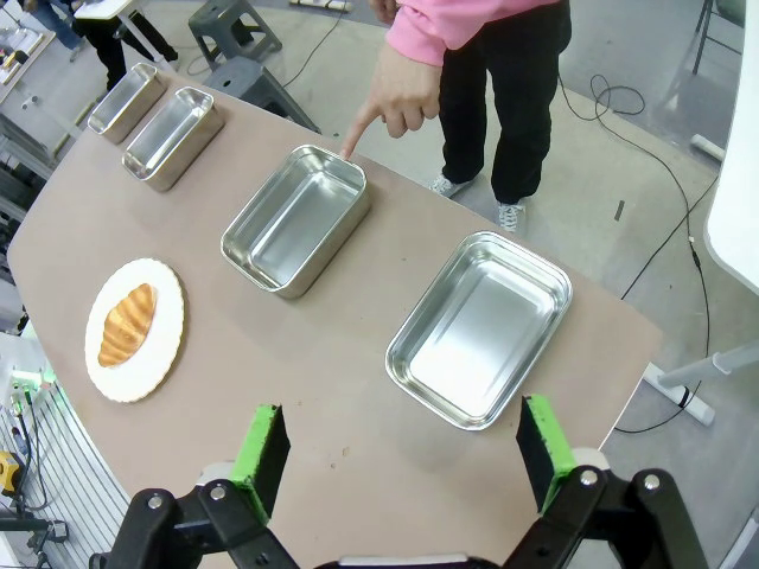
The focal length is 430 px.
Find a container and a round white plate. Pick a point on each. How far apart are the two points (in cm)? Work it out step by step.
Container: pixel (293, 225), depth ≈ 56.5 cm
Round white plate: pixel (125, 382), depth ≈ 54.3 cm
Gap across the image ≈ 34.0 cm
Depth gap = 56.5 - 54.3 = 2.2 cm
Distance = sqrt(gap across the image^2 + depth gap^2) = sqrt(34.0^2 + 2.2^2) = 34.1 cm
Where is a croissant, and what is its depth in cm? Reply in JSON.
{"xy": [131, 319], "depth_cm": 54.3}
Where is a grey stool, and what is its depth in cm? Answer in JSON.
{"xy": [241, 77], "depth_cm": 139.9}
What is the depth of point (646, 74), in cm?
148.5
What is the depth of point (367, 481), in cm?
43.6
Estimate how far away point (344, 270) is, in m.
0.523
